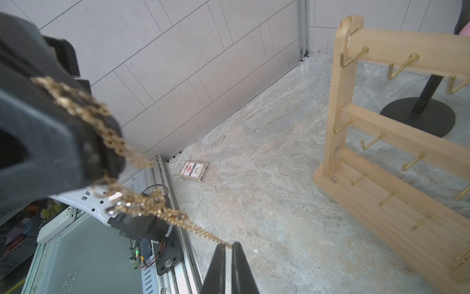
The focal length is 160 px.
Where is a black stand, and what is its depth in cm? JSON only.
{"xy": [421, 112], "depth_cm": 35.1}
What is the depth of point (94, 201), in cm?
34.7
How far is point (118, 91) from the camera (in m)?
0.518
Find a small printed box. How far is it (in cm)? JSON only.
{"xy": [194, 169], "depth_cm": 53.8}
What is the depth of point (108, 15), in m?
0.420
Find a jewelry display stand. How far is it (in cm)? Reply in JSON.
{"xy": [358, 184], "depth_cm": 27.5}
